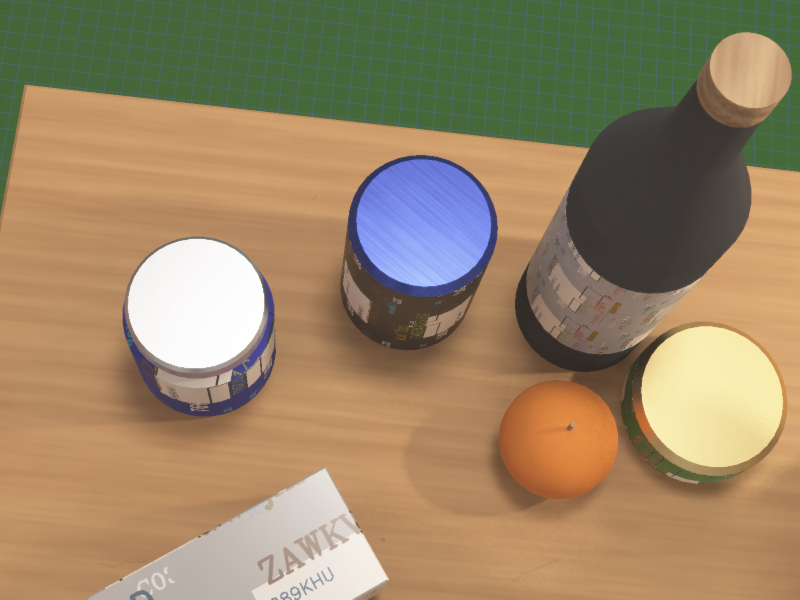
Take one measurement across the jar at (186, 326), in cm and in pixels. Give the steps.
Actual size ~ 7.4 cm
Opposite edges: (124, 329), (274, 324)
Size in the image = sqrt((274 - 124)**2 + (329 - 324)**2) = 150 px
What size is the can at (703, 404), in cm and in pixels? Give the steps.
Actual size ~ 8.8 cm
Opposite edges: (646, 461), (761, 347)
Size in the image = sqrt((761 - 646)**2 + (461 - 347)**2) = 162 px
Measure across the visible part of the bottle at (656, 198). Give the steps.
Actual size ~ 7.5 cm
Opposite edges: (594, 141), (720, 257)
Size in the image = sqrt((720 - 594)**2 + (257 - 141)**2) = 171 px
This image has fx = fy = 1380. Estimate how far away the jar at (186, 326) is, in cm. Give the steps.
Depth = focal length * actual size / size in the image = 1380 * 7.4 / 150 = 68.1 cm
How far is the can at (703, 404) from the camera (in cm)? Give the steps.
Depth = focal length * actual size / size in the image = 1380 * 8.8 / 162 = 75.0 cm
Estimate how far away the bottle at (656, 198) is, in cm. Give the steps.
Depth = focal length * actual size / size in the image = 1380 * 7.5 / 171 = 60.5 cm
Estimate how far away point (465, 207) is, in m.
0.678
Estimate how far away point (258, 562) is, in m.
0.658
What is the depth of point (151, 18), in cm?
165.3
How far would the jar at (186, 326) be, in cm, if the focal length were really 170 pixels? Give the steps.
Depth = focal length * actual size / size in the image = 170 * 7.4 / 150 = 8.4 cm
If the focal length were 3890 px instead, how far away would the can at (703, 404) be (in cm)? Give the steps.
Depth = focal length * actual size / size in the image = 3890 * 8.8 / 162 = 211.3 cm
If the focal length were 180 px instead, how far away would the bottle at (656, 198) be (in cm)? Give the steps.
Depth = focal length * actual size / size in the image = 180 * 7.5 / 171 = 7.9 cm
